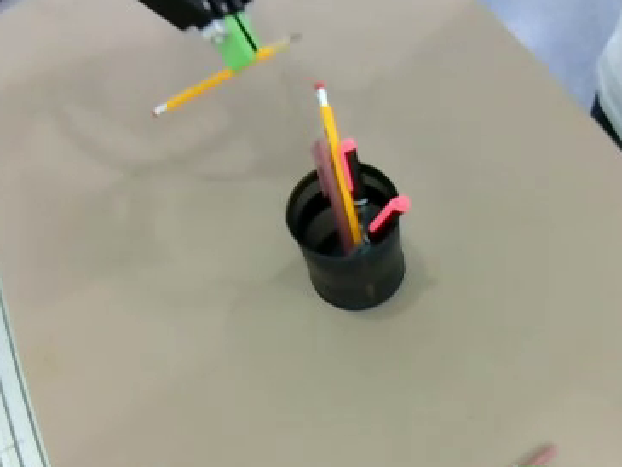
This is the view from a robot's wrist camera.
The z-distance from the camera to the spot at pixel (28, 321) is 57 centimetres.
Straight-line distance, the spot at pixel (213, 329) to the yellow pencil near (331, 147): 19 centimetres.
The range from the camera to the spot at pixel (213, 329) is 53 centimetres.
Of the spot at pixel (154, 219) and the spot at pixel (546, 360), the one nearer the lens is the spot at pixel (546, 360).
